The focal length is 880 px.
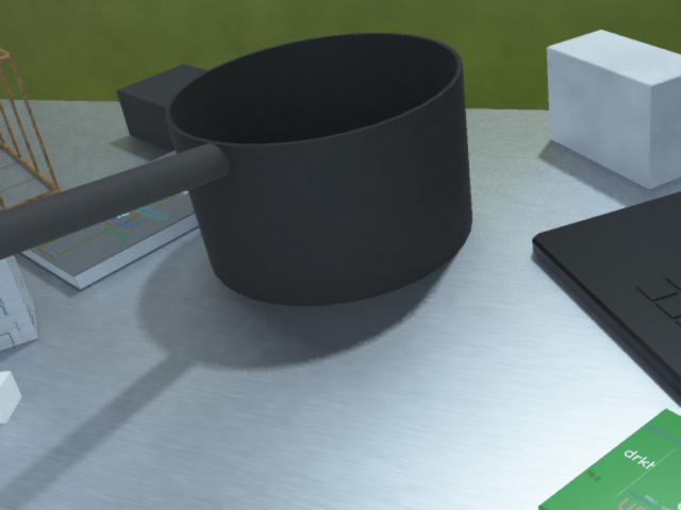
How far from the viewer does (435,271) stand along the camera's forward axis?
1.894ft

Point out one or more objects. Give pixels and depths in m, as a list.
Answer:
- block (617, 105): 0.624 m
- pot (302, 192): 0.520 m

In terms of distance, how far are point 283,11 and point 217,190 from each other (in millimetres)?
634

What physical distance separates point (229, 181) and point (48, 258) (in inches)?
7.69

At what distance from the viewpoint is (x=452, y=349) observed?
1.654 feet

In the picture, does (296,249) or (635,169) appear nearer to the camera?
(296,249)

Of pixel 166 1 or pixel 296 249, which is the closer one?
pixel 296 249

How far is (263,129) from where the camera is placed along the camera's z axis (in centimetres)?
69.1

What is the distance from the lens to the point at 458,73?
557 millimetres

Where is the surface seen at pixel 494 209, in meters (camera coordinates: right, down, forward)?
(0.111, -0.033, 0.635)

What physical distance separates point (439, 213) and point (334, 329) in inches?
4.02

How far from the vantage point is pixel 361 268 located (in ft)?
1.80

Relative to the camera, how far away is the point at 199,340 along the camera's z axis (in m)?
0.55

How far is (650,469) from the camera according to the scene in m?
0.37

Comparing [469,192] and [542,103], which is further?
[542,103]

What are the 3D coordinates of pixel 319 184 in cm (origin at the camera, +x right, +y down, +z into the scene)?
(-1.2, -4.2, 51.7)

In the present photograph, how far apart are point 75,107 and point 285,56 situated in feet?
1.32

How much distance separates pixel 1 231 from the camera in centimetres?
41.2
